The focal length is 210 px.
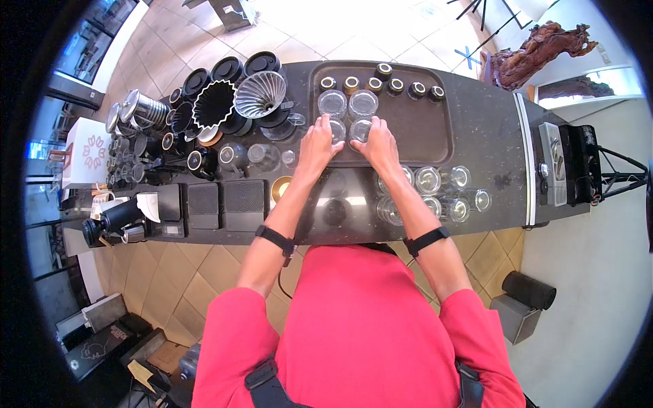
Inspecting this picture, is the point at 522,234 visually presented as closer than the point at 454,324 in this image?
No

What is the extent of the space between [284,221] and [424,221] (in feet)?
0.833

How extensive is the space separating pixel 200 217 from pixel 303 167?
1.432 ft

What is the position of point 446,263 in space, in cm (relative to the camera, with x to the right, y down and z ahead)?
(17.5, 9.8, 32.2)

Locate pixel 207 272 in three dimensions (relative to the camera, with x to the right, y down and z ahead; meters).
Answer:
(-1.177, 0.566, 1.461)

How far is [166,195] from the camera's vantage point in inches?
21.87

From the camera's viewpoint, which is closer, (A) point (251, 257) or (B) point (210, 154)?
(A) point (251, 257)

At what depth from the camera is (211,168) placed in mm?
579

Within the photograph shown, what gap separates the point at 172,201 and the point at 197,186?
132mm

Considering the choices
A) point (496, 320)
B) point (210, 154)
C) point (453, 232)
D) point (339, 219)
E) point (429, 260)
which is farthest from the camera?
point (339, 219)

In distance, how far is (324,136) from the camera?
16.93 inches

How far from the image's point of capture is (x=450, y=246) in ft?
1.095

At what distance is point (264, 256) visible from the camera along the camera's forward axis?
328 millimetres

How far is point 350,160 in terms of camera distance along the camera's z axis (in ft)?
2.001

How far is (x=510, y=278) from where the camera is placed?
1.449 m

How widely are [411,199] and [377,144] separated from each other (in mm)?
138

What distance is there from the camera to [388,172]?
41.1 centimetres

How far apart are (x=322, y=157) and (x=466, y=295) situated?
14.83 inches

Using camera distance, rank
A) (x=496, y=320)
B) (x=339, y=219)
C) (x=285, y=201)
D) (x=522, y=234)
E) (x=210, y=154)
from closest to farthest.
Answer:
(x=496, y=320) < (x=285, y=201) < (x=210, y=154) < (x=339, y=219) < (x=522, y=234)

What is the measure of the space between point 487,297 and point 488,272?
262 millimetres

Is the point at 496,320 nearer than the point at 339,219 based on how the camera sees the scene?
Yes

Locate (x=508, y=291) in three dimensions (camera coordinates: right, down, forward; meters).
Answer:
(1.623, 0.834, 1.468)

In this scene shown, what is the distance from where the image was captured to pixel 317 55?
1414 millimetres
